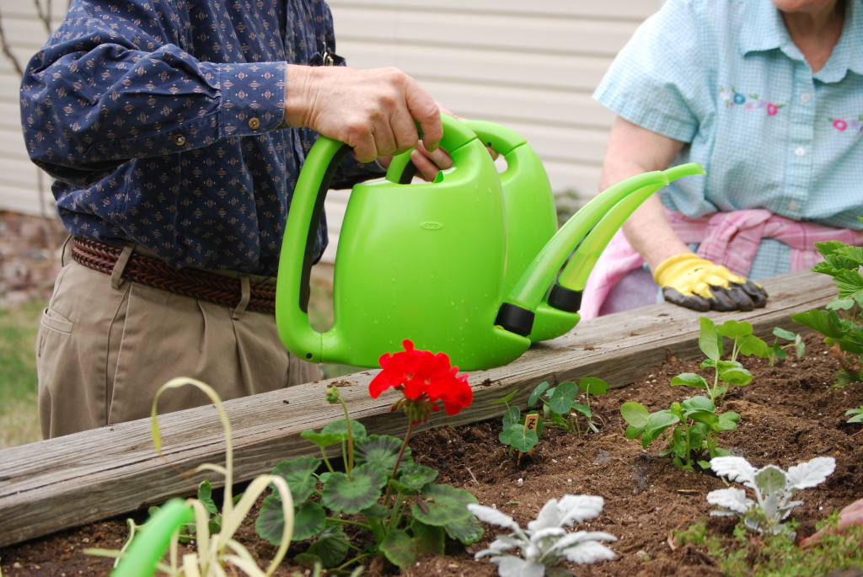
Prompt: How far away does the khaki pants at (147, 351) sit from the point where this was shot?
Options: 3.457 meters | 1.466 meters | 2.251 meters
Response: 1.466 meters

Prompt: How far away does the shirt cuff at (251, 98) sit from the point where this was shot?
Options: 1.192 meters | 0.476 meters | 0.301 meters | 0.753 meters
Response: 1.192 meters

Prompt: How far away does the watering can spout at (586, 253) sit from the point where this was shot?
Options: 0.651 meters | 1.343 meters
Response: 1.343 meters

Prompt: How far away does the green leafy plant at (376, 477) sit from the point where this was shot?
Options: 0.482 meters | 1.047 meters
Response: 1.047 meters

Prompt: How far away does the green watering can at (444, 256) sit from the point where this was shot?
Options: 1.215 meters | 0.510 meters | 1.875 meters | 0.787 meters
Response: 1.215 meters

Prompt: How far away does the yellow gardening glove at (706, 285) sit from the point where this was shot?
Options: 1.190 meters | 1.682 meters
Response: 1.682 meters

